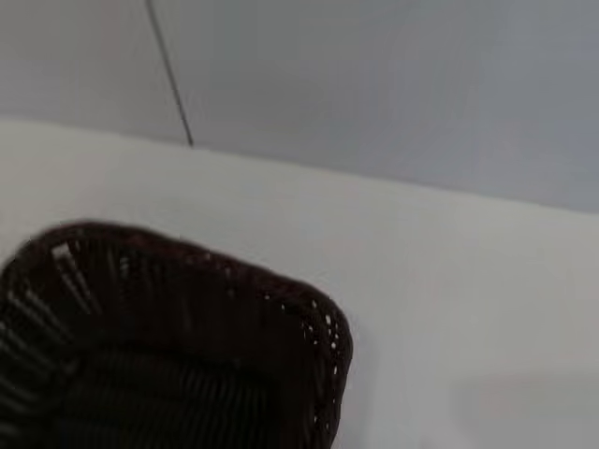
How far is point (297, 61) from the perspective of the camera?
0.41 meters

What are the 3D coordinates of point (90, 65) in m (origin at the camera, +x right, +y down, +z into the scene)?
(-0.179, -0.133, 0.476)

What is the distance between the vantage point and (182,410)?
0.36 meters

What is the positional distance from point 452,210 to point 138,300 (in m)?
0.26

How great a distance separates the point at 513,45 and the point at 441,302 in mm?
182

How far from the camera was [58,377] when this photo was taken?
0.37 m

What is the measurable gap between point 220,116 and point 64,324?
0.22 meters

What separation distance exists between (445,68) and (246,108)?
16.6 cm

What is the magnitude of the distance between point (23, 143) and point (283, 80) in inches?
10.88

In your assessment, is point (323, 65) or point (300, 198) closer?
point (323, 65)

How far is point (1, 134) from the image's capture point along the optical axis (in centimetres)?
55.6

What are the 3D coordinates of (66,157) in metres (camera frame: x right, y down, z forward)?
(-0.222, -0.064, 0.532)

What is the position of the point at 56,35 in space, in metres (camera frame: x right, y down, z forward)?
(-0.197, -0.151, 0.454)

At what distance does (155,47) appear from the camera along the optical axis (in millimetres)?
439

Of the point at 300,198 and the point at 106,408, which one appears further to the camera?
the point at 300,198

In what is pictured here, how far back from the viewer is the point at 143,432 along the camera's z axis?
356 mm

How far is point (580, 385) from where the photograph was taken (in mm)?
377

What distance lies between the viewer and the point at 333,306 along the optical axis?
309 mm

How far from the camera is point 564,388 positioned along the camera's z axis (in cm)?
37.6

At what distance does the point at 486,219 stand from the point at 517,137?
7.5 cm
